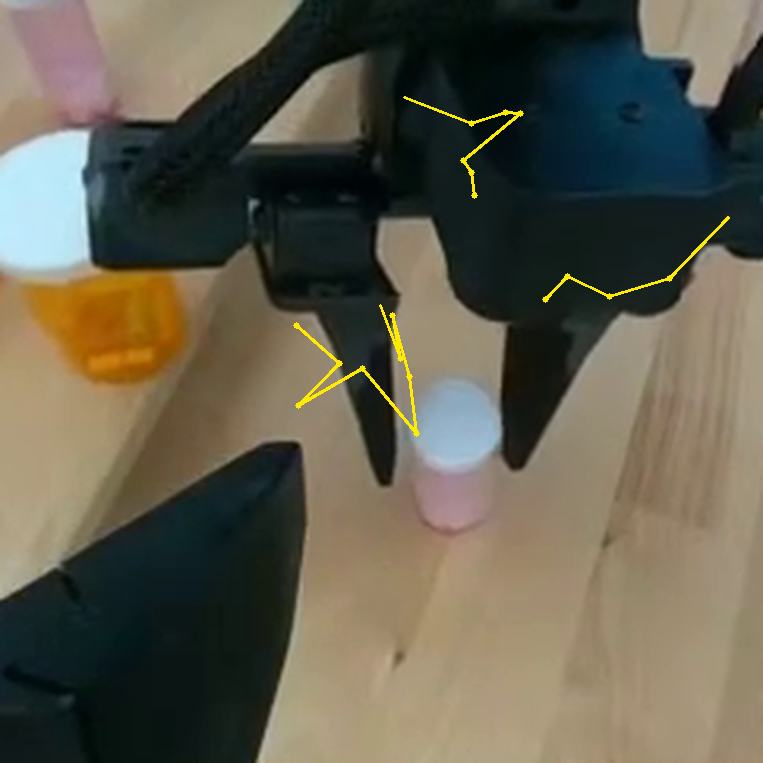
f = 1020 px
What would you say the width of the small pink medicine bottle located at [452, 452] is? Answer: 0.9 inches
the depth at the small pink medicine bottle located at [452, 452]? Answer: 11.1 inches
